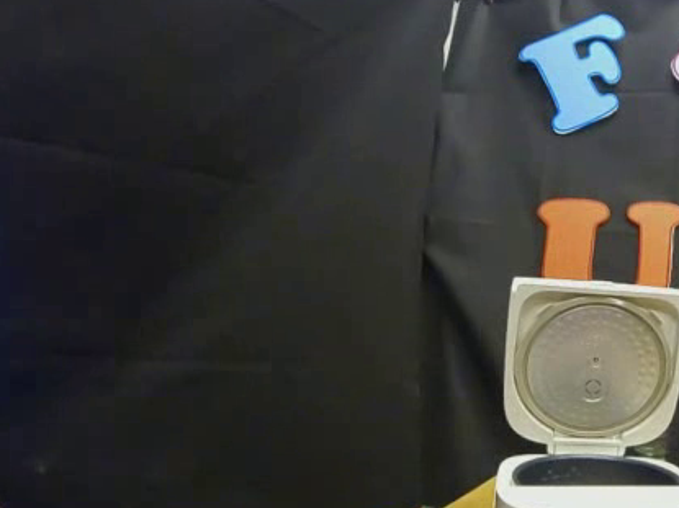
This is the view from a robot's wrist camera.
The range from the camera to pixel <480, 471> is 1.026 m.
Seen from the camera, pixel <198, 136> lies at a depth of 0.848 m.
For pixel <457, 371> versus pixel <251, 329>, closer to the camera is pixel <251, 329>.
Checking pixel <480, 324> against pixel <200, 316>, the farther from the camera turns out to be pixel <480, 324>.
The camera sees pixel <408, 218> at a depth of 1.167 m.
